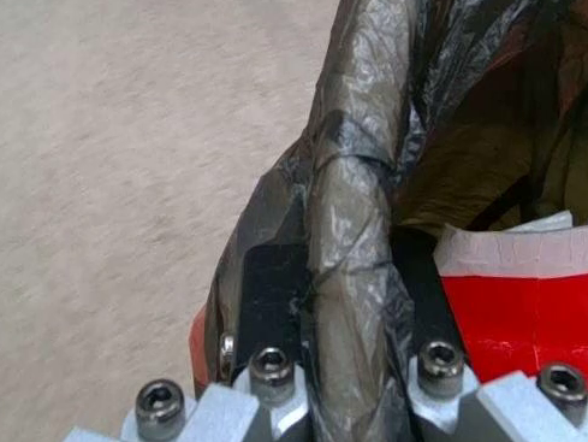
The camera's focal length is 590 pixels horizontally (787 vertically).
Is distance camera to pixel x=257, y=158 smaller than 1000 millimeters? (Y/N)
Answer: Y
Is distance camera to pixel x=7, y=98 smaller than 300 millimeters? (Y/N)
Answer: N
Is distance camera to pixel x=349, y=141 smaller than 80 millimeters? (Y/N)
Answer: N
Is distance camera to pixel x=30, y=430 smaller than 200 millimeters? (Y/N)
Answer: N
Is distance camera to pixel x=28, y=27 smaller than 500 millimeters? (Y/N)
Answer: N
